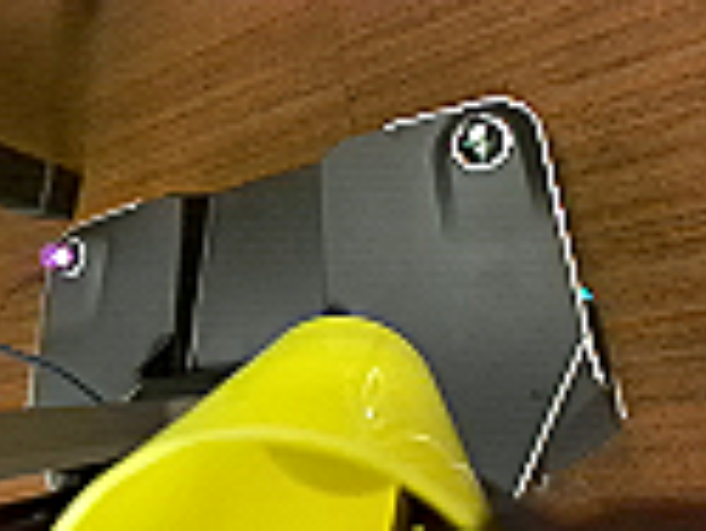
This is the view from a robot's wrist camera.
The distance from the camera to the point at (663, 381) is 55.0 cm.
The distance from the camera to the orange bowl at (302, 437) is 9.1 cm.
The distance from the camera to the point at (53, 313) is 67.9 cm.
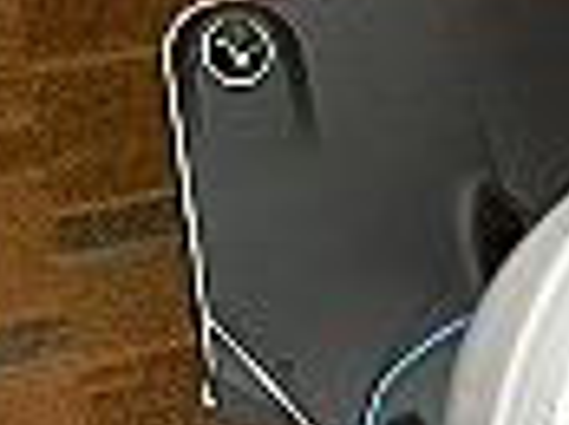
The distance from the camera to the point at (9, 166) is 68.5 cm.
The distance from the camera to the point at (9, 297) is 67.5 cm.
The distance from the camera to the point at (62, 186) is 69.2 cm.
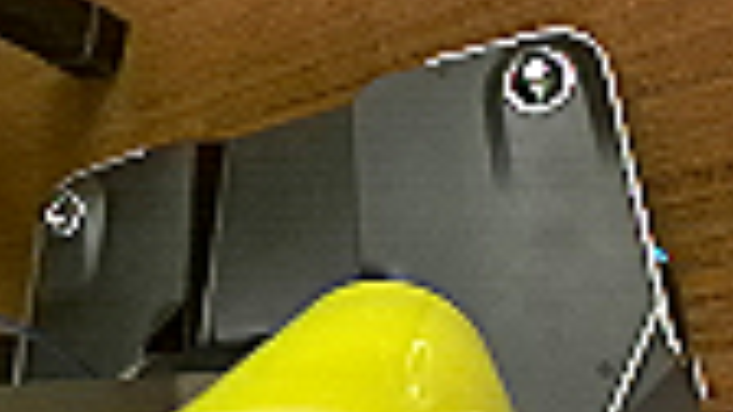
The distance from the camera to the point at (474, 114) is 50.8 cm.
The distance from the camera to the point at (585, 134) is 45.9 cm.
The distance from the camera to the point at (481, 284) is 45.9 cm.
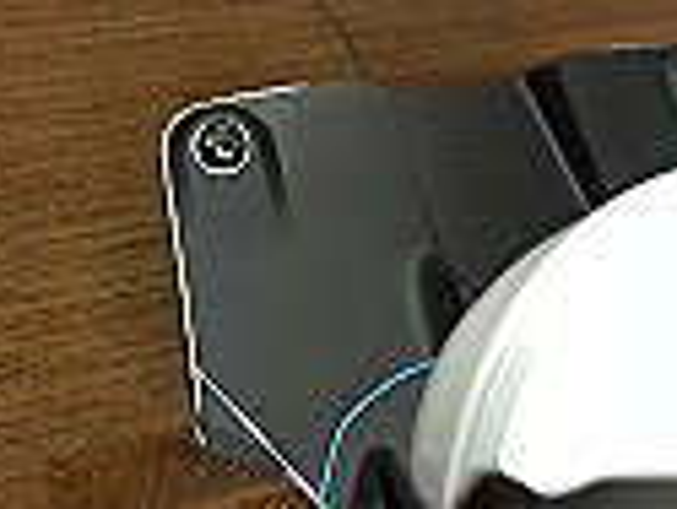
The distance from the camera to the point at (73, 354) is 63.8 cm.
The distance from the camera to the point at (349, 425) is 39.2 cm.
The distance from the camera to the point at (8, 235) is 63.3 cm.
